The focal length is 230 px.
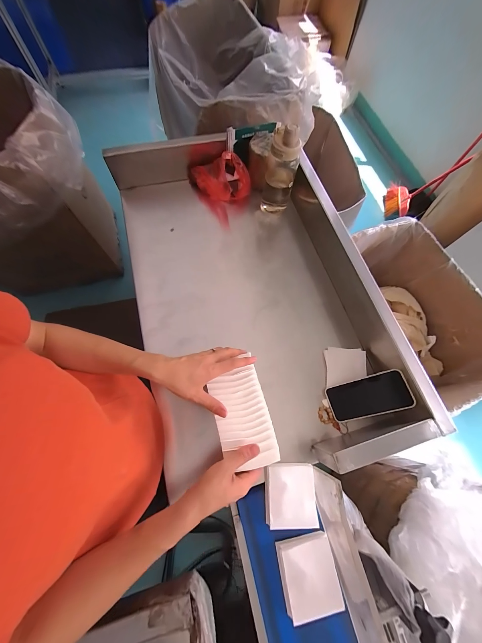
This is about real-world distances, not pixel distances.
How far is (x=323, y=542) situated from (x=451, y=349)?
2.638 feet

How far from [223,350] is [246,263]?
306mm

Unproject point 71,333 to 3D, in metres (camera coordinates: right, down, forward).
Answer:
(-0.283, 0.020, 0.391)

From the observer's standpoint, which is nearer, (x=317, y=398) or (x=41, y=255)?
(x=317, y=398)

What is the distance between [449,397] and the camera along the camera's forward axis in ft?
2.20

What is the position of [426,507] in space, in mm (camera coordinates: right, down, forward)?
(464, 466, 586)

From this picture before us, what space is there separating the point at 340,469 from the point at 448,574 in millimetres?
417

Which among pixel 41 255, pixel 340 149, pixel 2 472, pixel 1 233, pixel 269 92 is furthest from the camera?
pixel 340 149

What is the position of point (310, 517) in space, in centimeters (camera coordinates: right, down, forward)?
(12.7, 35.4, 42.2)

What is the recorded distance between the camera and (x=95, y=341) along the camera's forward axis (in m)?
0.40

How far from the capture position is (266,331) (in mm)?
577

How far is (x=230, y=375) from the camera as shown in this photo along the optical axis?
437 millimetres

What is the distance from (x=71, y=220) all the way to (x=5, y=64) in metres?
0.63

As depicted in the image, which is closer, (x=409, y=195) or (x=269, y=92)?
(x=269, y=92)

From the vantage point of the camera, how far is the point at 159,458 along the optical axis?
16.70 inches

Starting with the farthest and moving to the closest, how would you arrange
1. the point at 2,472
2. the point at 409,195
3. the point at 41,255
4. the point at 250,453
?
the point at 409,195, the point at 41,255, the point at 250,453, the point at 2,472

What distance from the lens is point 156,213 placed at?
2.305 ft

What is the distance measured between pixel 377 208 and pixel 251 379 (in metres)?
2.08

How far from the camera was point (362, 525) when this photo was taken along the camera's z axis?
55.5cm

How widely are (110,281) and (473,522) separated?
1895mm

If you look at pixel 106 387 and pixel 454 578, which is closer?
pixel 106 387

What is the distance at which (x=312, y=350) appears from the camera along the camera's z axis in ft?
1.83

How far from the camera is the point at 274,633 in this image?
375mm
